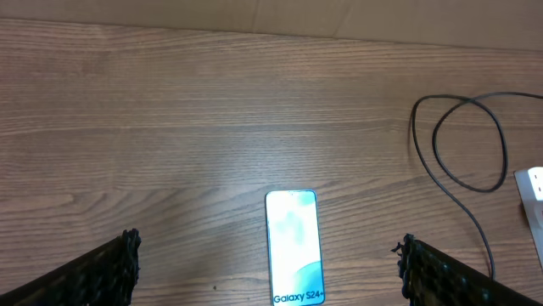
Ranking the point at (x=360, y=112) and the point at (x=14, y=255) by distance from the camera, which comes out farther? the point at (x=360, y=112)
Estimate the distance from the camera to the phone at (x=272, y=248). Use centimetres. approx. 38.1 centimeters
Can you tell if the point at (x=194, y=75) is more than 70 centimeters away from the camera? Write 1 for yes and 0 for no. 0
